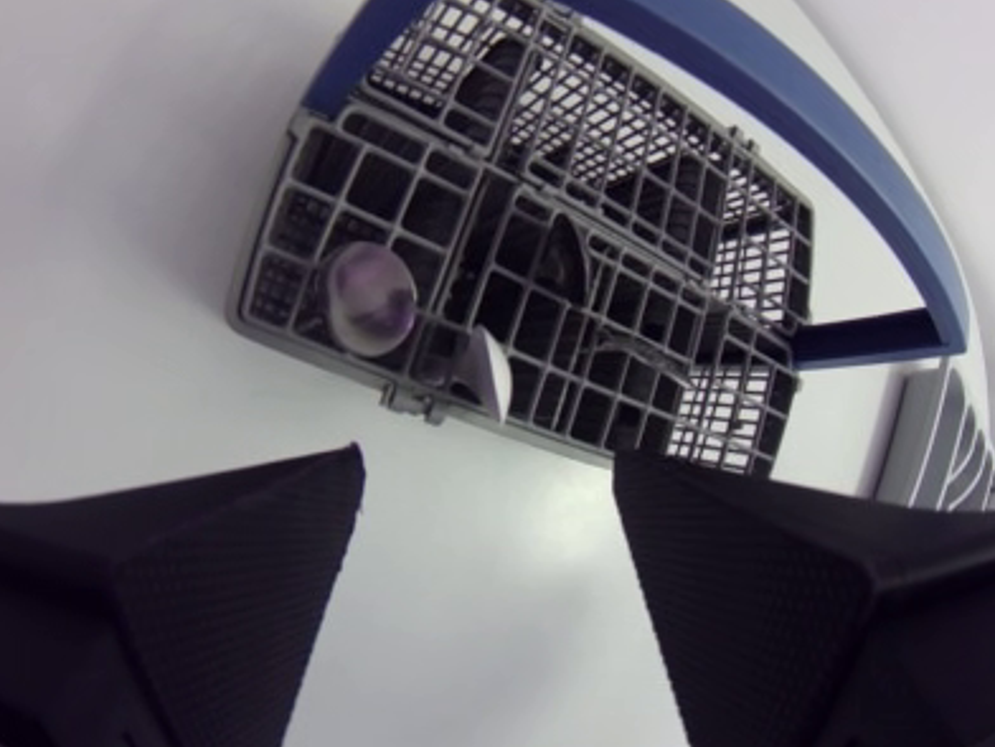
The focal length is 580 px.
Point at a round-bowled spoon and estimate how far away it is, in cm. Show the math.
Pixel: (376, 296)
Endpoints: (370, 242), (370, 356)
Span in pixels = 356 - 242 = 114 px
Actual span: about 2.9 cm
Distance = focal length * actual span / span in pixels = 580 * 2.9 / 114 = 14.8 cm
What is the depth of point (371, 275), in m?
0.135
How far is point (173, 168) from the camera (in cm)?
23.9
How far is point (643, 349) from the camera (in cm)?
19.2
